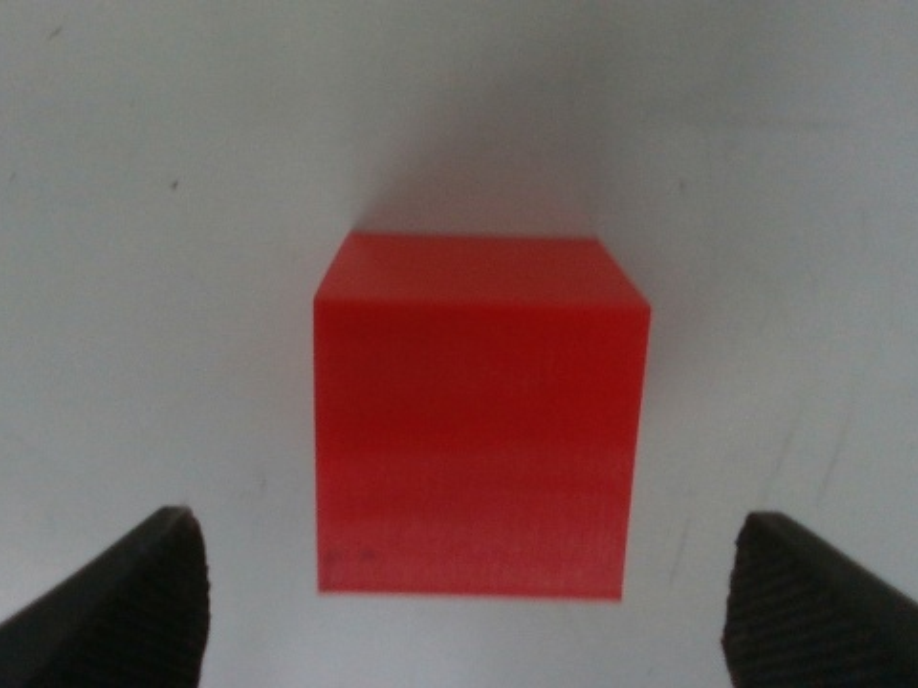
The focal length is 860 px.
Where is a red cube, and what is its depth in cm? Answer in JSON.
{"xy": [482, 327], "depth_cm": 12.8}
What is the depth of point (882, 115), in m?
0.161
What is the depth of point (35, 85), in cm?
16.4
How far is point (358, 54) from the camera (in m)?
0.161
